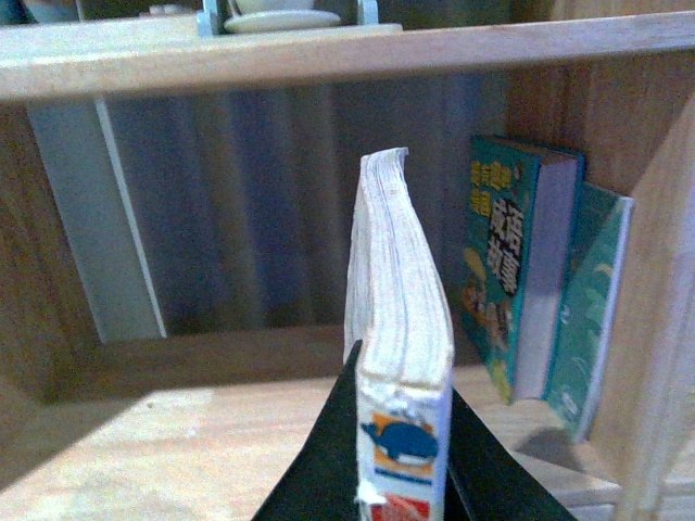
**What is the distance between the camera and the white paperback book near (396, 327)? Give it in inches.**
~2.7 inches

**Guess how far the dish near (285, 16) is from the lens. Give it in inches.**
~10.5 inches

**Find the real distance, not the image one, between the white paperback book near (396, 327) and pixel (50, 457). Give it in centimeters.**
~50.3 centimeters

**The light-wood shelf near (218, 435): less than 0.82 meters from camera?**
yes

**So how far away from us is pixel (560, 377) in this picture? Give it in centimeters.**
~40.4 centimeters

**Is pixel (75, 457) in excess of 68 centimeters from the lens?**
no

